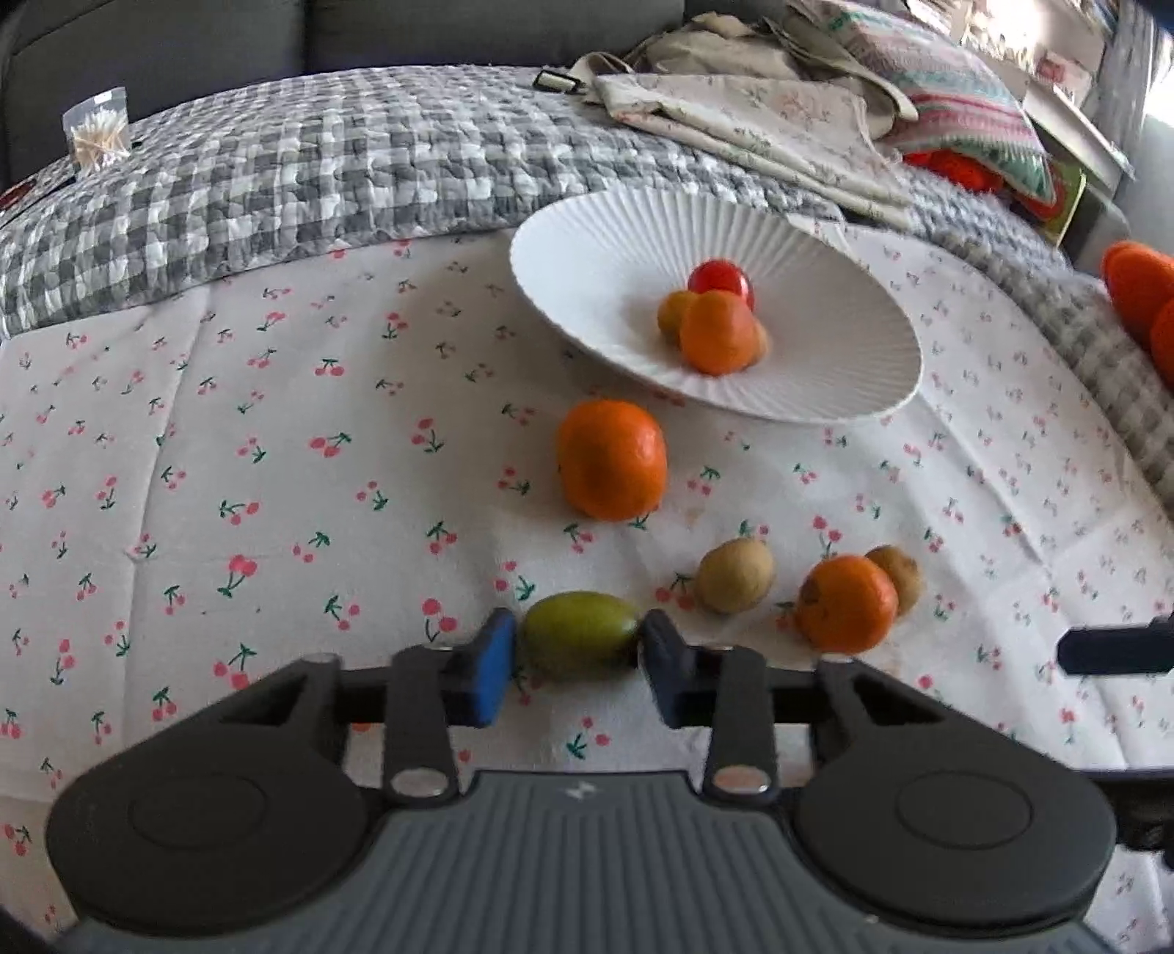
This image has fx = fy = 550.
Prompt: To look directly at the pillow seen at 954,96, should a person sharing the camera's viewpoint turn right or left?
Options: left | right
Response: right

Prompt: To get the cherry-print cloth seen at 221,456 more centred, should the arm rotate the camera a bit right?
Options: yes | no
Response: no

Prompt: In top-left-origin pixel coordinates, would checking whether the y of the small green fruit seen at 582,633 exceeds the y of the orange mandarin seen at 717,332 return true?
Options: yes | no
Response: yes

